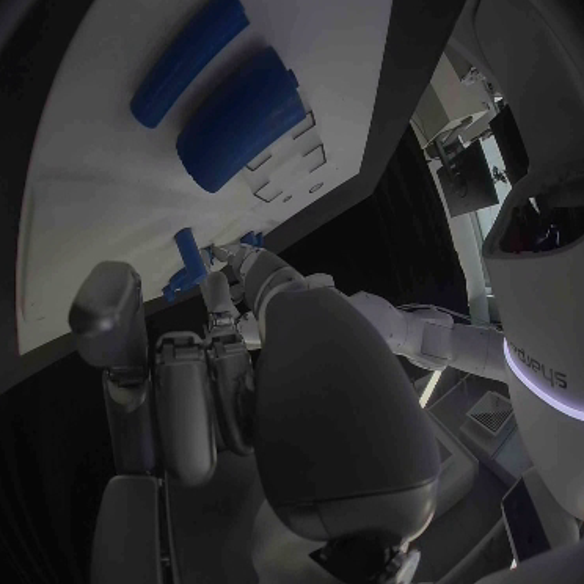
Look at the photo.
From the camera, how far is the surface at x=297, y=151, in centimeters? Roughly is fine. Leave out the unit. 16
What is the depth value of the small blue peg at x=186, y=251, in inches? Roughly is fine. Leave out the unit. 7
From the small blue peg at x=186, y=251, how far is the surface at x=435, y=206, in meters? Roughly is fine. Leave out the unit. 1.51
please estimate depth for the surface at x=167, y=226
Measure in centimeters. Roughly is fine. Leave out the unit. 16
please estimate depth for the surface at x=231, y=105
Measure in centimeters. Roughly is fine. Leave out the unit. 8
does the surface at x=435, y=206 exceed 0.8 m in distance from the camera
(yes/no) yes
